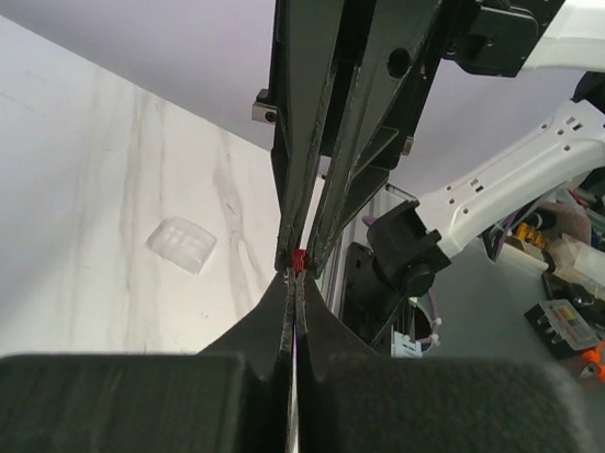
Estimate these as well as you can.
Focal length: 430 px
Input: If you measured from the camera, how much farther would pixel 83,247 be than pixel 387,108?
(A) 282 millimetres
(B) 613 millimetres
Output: (A)
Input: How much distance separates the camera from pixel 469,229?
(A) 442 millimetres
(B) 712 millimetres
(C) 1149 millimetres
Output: (A)
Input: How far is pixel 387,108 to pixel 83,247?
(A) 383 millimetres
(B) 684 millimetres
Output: (A)
